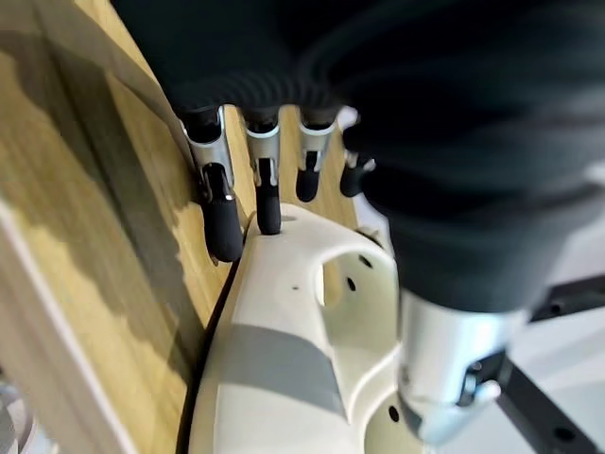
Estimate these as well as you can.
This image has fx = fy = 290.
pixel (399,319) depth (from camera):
81 mm
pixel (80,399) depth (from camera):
63 mm
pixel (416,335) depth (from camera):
76 mm
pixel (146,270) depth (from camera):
83 mm
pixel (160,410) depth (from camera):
84 mm
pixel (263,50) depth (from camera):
60 mm
